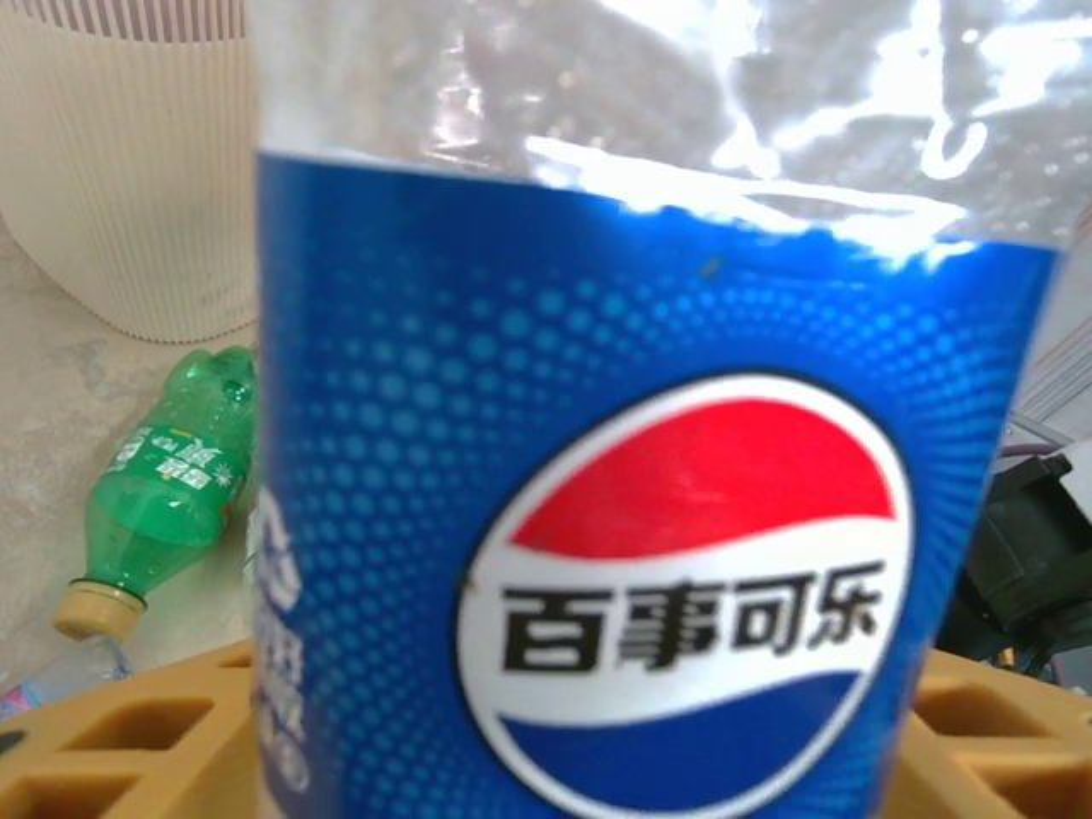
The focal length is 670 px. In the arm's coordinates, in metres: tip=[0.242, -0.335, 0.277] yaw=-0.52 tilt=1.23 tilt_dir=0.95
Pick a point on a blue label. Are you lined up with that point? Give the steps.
Blue label: at (620, 495)
Where the gripper would land if lowered straight down: (544, 647)
Offset right in the picture ≈ -0.009 m, ignoring height (the point only appears right of the landing spot because of the viewpoint)
Offset up in the picture ≈ -0.012 m, ignoring height (the point only appears above the landing spot because of the viewpoint)
Picture right, in the arm's axes = (cos(yaw), sin(yaw)) = (cos(-0.52), sin(-0.52)) = (0.868, -0.497)
Picture up, in the arm's axes = (-sin(yaw), cos(yaw)) = (0.497, 0.868)
Move = offset right × picture right + offset up × picture up = -0.009 × (0.868, -0.497) + (-0.012) × (0.497, 0.868) = (-0.014, -0.006) m
Goal = tip + move = (0.242, -0.335) + (-0.014, -0.006) = (0.228, -0.341) m
Length of the move = √((-0.014)² + (-0.006)²) = 0.015 m
Lined up (within 0.02 m)? 0.015 < 0.02, so yes
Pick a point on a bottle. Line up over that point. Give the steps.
Bottle: at (157, 511)
Where the gripper would land if lowered straight down: (544, 647)
Offset right in the picture ≈ -0.129 m
Offset up in the picture ≈ 0.132 m
Picture right, in the arm's axes = (cos(yaw), sin(yaw)) = (cos(-0.52), sin(-0.52)) = (0.868, -0.497)
Picture up, in the arm's axes = (-sin(yaw), cos(yaw)) = (0.497, 0.868)
Move = offset right × picture right + offset up × picture up = -0.129 × (0.868, -0.497) + 0.132 × (0.497, 0.868) = (-0.046, 0.179) m
Goal = tip + move = (0.242, -0.335) + (-0.046, 0.179) = (0.196, -0.156) m
Length of the move = √((-0.046)² + 0.179²) = 0.185 m
Already lined up (within 0.02 m)? 0.185 ≥ 0.02, so no
